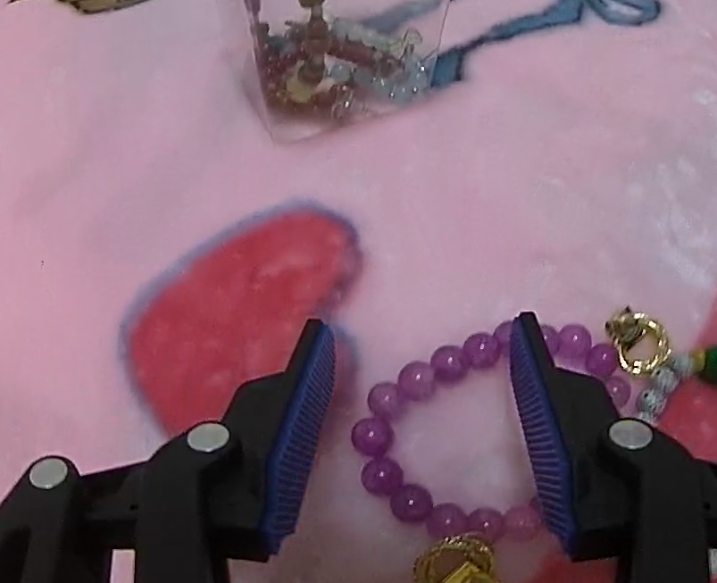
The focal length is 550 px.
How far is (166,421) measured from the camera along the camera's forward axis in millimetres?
136

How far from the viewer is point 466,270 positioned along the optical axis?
0.16m

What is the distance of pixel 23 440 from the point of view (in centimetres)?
13.2

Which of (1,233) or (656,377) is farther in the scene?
(1,233)

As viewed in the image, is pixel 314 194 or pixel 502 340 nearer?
pixel 502 340

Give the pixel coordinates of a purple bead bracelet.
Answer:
[435, 443]

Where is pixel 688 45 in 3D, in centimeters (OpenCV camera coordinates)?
(17.2, -12.5, 22.8)

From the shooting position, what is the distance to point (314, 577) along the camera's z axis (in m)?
0.12

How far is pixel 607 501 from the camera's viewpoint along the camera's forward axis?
0.228 feet

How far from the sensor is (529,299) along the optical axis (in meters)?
0.15

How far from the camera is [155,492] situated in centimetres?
7.3

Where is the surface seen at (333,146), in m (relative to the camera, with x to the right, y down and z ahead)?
(-0.010, -0.053, 0.199)

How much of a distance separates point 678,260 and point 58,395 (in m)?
0.20

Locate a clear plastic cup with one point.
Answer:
(337, 23)

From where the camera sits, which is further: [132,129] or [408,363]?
[132,129]

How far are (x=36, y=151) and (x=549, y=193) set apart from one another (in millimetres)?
214

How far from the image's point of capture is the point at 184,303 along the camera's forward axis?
0.16 meters

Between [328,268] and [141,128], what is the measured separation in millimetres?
113

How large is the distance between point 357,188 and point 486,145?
52 millimetres
